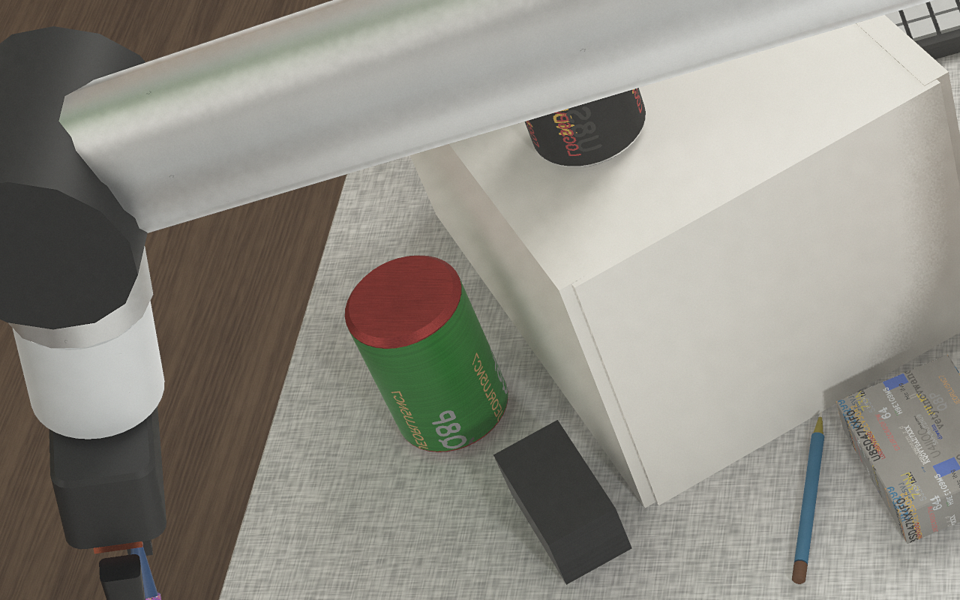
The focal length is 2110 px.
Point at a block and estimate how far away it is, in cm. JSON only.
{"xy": [562, 502], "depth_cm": 122.1}
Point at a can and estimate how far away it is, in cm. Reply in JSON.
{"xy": [427, 352], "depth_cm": 125.7}
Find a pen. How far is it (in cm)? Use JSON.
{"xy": [808, 504], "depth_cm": 120.9}
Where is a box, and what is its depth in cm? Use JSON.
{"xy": [911, 445], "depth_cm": 119.1}
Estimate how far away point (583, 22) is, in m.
0.77
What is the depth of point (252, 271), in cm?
278.8
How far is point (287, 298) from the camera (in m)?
2.73
